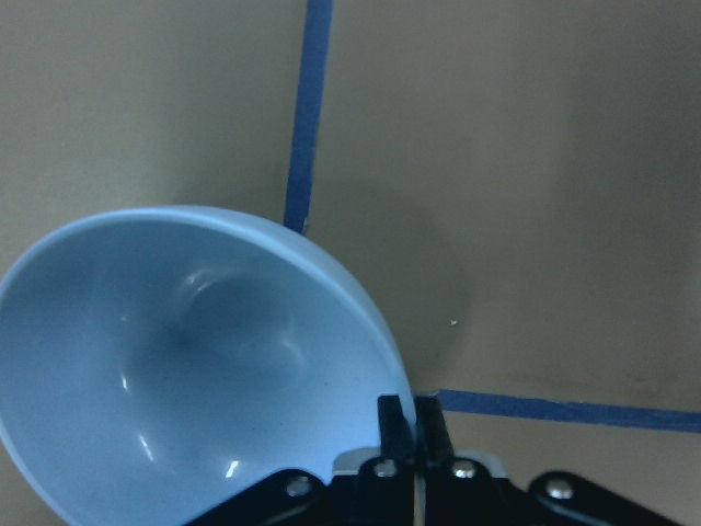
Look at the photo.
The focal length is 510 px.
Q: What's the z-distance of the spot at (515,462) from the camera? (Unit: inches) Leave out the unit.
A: 9.3
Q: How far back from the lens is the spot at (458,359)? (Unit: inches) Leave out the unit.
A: 8.9
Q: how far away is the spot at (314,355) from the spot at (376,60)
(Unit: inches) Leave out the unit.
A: 4.8
